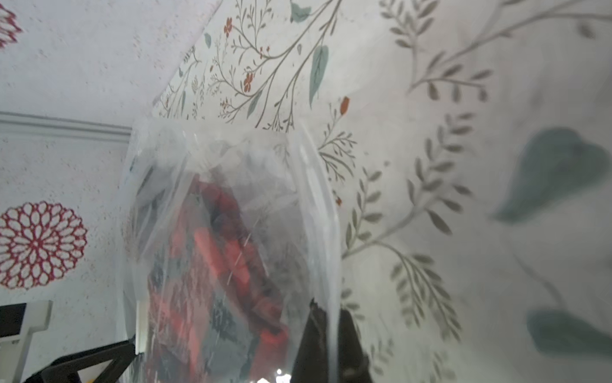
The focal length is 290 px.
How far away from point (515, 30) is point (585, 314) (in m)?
0.078

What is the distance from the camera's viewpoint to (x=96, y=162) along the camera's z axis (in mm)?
763

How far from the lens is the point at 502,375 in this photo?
0.089m

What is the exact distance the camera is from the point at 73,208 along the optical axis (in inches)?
28.94

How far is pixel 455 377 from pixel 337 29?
0.152 meters

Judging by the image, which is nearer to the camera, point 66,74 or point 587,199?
point 587,199

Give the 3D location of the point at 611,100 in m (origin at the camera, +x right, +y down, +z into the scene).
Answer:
(0.078, -0.021, 0.066)

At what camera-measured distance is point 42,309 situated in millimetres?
381

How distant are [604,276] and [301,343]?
0.261 feet

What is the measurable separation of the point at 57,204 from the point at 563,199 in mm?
906

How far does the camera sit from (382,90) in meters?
0.124

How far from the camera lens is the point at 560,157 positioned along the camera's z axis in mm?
75

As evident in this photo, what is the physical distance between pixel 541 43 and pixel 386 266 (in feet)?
0.300

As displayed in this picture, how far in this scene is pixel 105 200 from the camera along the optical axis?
772mm

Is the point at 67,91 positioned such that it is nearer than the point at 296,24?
No

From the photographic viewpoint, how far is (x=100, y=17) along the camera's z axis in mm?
376

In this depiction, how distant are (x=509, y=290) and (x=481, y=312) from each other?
12 mm

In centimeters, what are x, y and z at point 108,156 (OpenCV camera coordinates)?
(-50.0, -8.7, 78.0)

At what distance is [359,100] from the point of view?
0.135 meters

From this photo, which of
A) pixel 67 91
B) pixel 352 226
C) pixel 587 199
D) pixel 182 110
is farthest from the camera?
pixel 67 91

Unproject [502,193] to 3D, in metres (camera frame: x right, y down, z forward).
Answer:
(0.062, 0.001, 0.087)

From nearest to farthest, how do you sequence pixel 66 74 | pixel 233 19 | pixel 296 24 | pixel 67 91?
pixel 296 24
pixel 233 19
pixel 66 74
pixel 67 91

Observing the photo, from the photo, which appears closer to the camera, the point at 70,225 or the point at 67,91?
the point at 67,91
